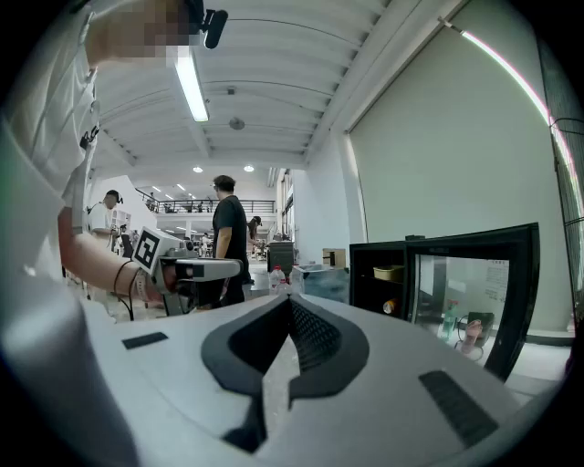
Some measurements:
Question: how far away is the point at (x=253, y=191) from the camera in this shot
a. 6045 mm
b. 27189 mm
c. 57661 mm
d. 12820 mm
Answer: a. 6045 mm

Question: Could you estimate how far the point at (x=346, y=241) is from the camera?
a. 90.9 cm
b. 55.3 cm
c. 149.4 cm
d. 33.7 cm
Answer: c. 149.4 cm

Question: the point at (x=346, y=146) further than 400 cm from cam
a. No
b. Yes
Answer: a. No

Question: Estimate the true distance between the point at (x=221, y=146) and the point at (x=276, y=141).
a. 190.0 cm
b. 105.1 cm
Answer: b. 105.1 cm

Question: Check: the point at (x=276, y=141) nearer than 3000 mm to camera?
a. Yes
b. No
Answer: a. Yes

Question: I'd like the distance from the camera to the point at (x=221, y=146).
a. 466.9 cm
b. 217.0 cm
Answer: b. 217.0 cm

